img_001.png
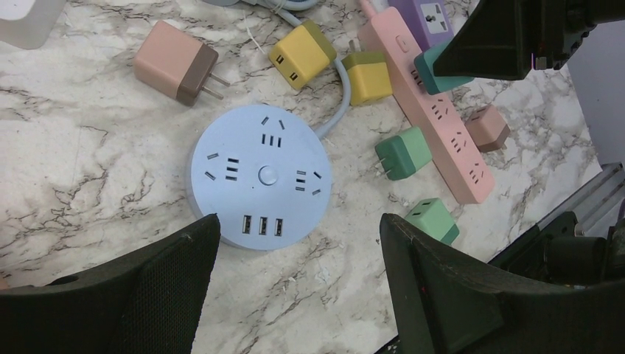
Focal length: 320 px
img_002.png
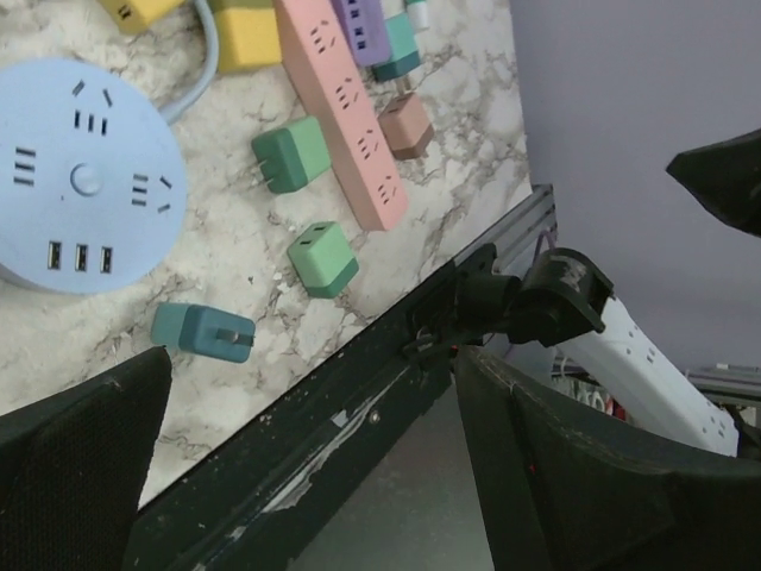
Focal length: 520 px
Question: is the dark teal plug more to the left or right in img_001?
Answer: Right.

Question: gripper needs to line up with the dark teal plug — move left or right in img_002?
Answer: Left.

